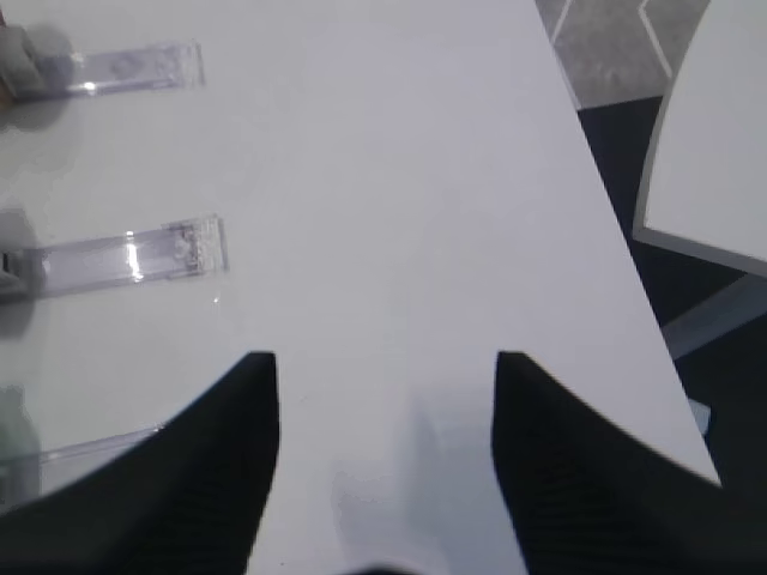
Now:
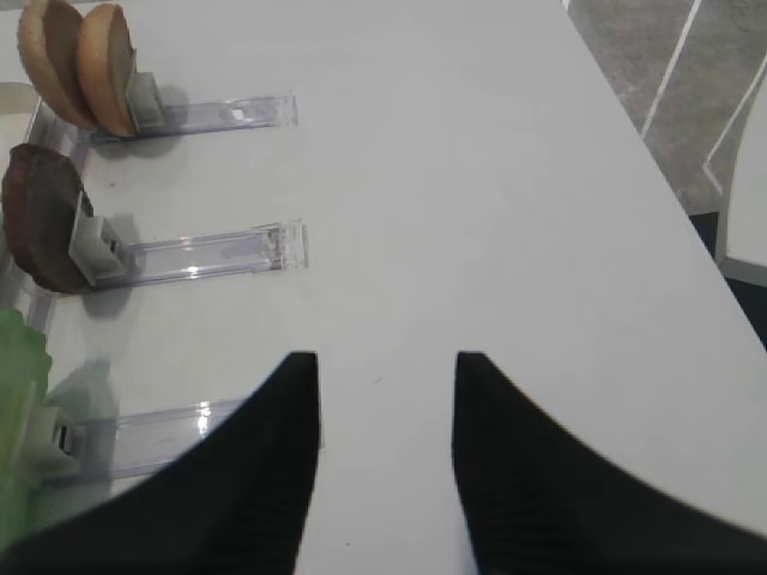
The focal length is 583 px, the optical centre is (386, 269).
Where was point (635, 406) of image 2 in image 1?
hidden
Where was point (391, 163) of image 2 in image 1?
[313, 139]
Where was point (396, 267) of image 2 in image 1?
[321, 269]
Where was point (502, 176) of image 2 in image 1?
[432, 157]
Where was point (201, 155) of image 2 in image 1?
[95, 126]
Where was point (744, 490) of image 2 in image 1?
hidden
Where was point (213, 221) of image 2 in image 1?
[118, 214]
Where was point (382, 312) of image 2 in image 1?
[309, 321]
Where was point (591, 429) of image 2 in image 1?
hidden
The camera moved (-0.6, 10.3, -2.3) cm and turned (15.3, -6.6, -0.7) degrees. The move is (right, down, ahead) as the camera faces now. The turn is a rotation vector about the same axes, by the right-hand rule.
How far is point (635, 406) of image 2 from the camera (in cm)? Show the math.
Same point in image 1: hidden, so can't triangulate
Estimated depth ~ 33.5 cm
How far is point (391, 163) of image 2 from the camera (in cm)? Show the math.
Same point in image 1: (313, 139)
Lens distortion: small
Without the rotation = (313, 139) rotated by (-15.3, 6.6, 0.7) degrees = (382, 297)
Parallax in y = 297 - 163 = 134 px
Pixels from centre = 297 - 269 = 28 px
Depth = (focal length * move down - pixels from centre * move ahead) / parallax = (583 * 10.3 - 28 * (-2.3)) / 134 = (6004.9 - (-64.4)) / 134 = 6069.3 / 134 = 45.3 cm
